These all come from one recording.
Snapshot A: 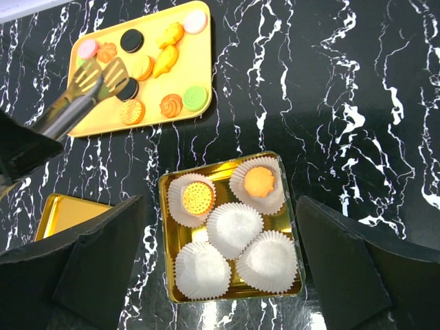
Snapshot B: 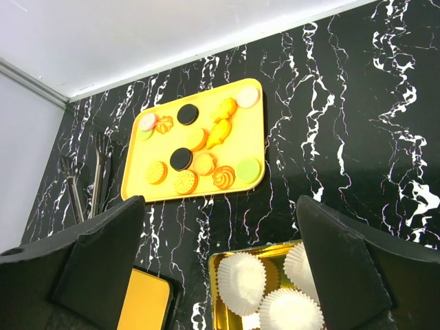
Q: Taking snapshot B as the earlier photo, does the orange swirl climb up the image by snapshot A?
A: Yes
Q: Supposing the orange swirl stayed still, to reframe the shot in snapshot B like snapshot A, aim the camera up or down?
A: Down
